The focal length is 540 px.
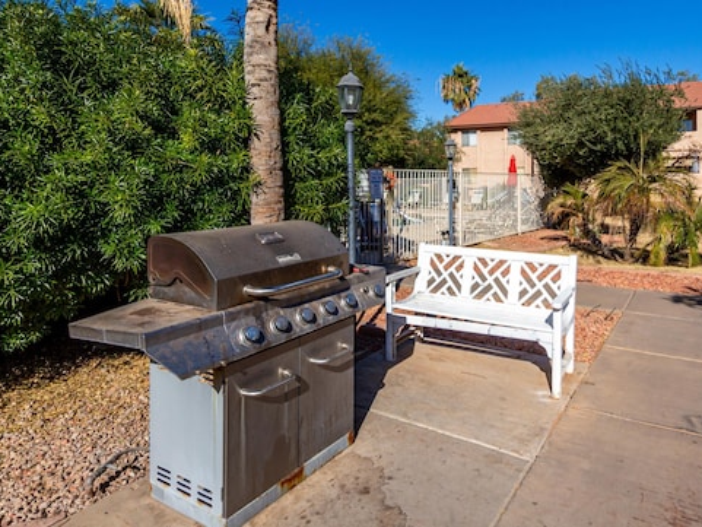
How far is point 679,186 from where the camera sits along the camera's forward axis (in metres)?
10.1

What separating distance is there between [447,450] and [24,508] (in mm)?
2465

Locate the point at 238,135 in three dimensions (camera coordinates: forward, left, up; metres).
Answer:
(4.98, 1.02, 1.17)

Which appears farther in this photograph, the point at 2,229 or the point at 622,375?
the point at 622,375

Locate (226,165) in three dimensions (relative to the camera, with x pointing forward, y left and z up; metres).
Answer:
(4.84, 1.10, 0.87)

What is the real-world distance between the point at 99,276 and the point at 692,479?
449 cm

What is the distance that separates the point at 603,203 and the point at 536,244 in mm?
4559

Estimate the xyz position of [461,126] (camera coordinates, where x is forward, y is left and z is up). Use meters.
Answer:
(38.42, -7.95, 9.81)

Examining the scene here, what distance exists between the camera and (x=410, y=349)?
5.77 metres

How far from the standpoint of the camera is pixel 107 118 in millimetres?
4268

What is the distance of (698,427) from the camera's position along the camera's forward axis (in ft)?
12.5

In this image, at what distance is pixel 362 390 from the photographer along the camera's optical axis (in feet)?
15.0

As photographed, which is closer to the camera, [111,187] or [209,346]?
[209,346]

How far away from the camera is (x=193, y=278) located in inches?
107

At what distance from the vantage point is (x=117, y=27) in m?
5.00

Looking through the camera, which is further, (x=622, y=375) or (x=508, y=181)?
(x=508, y=181)

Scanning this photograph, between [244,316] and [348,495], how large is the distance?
1.20 meters

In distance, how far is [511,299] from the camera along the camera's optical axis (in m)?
5.29

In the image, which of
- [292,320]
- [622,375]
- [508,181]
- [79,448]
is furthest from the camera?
[508,181]

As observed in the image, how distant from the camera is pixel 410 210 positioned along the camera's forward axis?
40.4 feet

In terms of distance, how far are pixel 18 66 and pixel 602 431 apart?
495 centimetres

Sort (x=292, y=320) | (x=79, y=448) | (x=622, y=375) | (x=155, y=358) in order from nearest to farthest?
(x=155, y=358) < (x=292, y=320) < (x=79, y=448) < (x=622, y=375)

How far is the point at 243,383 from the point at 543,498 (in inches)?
70.3
